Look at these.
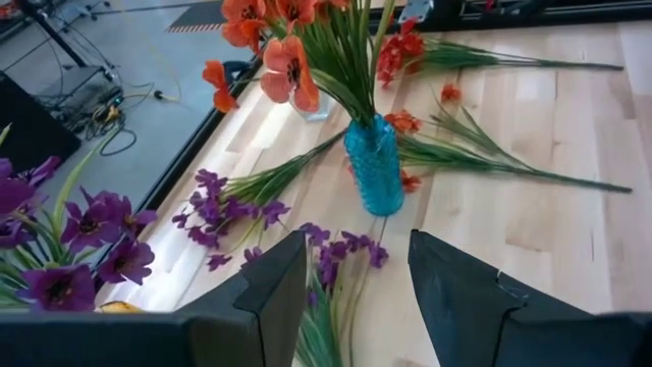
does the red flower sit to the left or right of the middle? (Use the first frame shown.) Left.
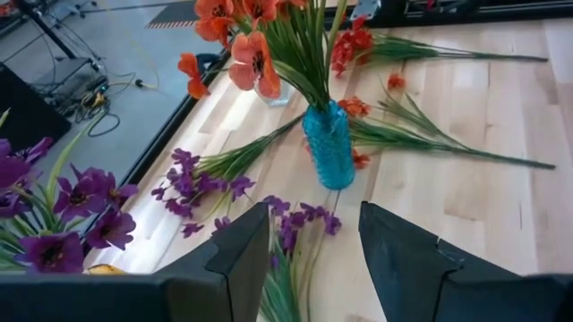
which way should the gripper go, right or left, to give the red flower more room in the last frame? Right.
